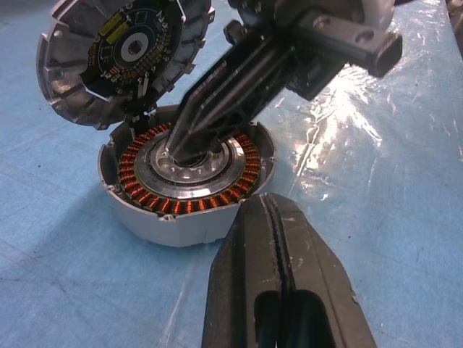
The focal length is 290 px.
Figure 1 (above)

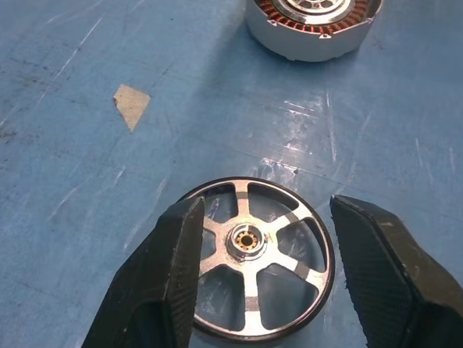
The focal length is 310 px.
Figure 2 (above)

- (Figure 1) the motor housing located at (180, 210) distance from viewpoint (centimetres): 13.1
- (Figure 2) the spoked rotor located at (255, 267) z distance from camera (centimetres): 13.9
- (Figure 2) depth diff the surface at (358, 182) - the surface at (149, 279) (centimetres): 11.9
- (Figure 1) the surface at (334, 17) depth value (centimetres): 10.8
